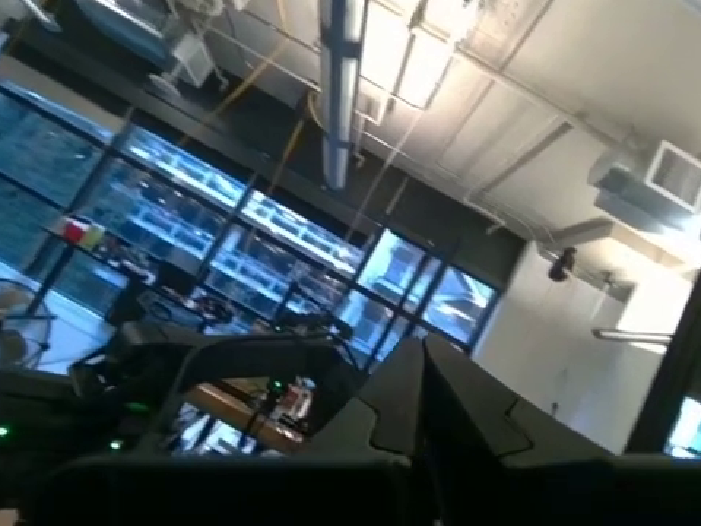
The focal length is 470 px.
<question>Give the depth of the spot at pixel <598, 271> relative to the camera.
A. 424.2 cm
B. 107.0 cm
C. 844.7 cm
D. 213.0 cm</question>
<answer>A.</answer>
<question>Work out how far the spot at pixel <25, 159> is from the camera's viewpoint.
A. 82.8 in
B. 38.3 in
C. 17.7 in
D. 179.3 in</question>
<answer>D.</answer>
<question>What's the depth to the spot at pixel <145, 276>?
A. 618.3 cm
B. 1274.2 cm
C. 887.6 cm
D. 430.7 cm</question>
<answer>D.</answer>
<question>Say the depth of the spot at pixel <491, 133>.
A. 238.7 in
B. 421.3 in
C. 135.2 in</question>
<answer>C.</answer>
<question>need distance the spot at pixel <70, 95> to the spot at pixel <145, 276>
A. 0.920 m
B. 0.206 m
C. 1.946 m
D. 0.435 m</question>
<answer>C.</answer>
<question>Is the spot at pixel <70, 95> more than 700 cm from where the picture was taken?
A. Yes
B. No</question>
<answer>B.</answer>
